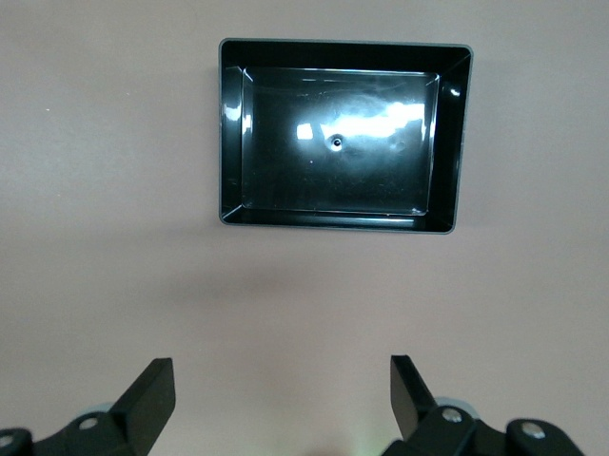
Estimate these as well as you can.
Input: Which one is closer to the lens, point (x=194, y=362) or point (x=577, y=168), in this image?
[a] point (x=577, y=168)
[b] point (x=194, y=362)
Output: a
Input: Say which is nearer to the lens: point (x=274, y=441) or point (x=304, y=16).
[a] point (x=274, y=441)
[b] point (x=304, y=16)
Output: b
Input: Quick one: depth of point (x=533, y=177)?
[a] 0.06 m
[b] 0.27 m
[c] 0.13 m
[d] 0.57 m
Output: d
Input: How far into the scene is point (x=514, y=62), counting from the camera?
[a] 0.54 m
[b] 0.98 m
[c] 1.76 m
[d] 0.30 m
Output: a
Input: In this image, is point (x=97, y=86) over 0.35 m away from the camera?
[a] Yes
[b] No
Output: a
